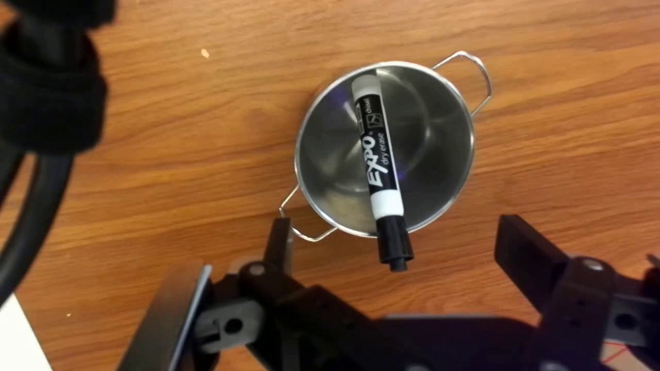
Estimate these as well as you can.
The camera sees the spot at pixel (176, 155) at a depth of 0.263 m.
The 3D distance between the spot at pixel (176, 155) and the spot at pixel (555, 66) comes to 0.268 m.
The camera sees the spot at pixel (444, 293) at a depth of 0.309 m.
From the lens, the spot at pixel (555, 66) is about 0.260 m away.
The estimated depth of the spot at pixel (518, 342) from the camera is 0.089 m.
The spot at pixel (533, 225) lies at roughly 0.298 m from the camera.
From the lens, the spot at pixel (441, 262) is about 0.301 m away.
